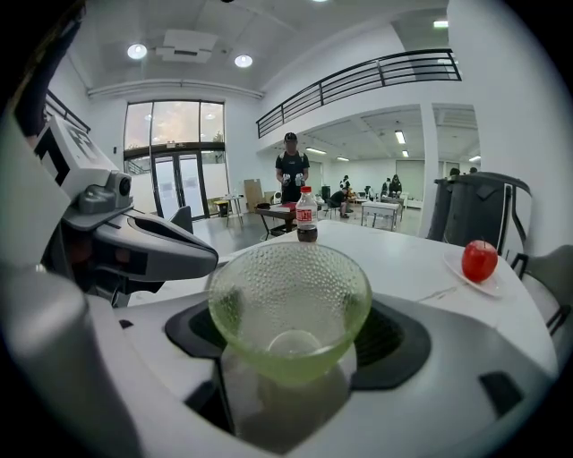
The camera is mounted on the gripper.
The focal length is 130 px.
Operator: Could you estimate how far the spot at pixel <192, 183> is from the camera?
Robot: 9.584 m
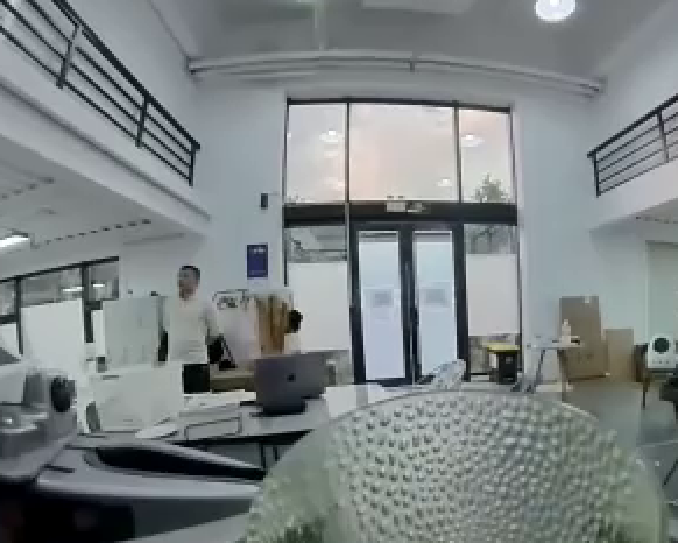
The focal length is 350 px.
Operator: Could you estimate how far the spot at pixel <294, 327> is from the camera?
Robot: 10.766 m
